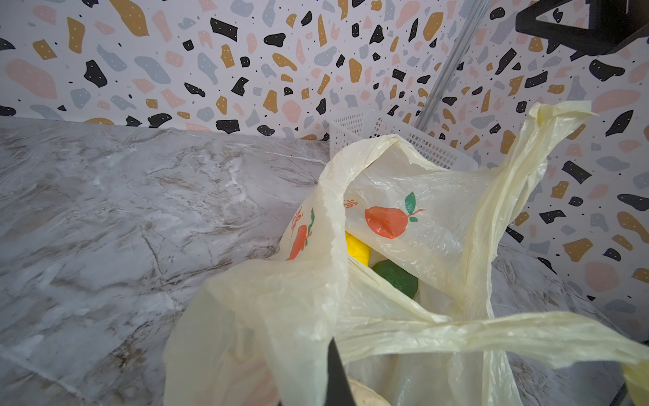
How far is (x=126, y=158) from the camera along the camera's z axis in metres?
0.41

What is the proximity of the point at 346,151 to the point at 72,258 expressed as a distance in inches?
13.39

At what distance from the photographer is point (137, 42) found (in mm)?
436

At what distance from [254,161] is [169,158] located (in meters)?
0.16

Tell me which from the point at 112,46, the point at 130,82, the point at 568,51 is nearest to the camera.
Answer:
the point at 112,46

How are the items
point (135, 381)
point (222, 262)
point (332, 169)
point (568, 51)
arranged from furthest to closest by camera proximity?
1. point (568, 51)
2. point (222, 262)
3. point (135, 381)
4. point (332, 169)

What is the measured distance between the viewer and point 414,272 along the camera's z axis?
0.28 meters

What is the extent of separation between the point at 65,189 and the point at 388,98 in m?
0.79

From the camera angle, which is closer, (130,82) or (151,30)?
(151,30)

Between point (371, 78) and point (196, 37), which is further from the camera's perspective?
point (371, 78)

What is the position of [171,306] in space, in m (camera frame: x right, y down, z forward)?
(-0.171, 0.098, 0.261)

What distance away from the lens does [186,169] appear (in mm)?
434

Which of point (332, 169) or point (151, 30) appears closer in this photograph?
point (332, 169)

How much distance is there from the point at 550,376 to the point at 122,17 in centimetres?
88.4

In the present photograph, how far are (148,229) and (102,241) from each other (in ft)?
0.16

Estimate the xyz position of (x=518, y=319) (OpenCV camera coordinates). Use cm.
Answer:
(10.7, 5.3, 12.3)

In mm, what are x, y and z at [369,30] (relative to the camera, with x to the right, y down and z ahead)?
(126, -444, 589)

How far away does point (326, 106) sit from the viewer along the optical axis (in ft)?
2.21

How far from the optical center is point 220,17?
0.46 metres

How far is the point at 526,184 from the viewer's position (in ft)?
0.62

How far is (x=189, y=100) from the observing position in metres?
0.53

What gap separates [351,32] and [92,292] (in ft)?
2.26

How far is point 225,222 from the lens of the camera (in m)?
0.37
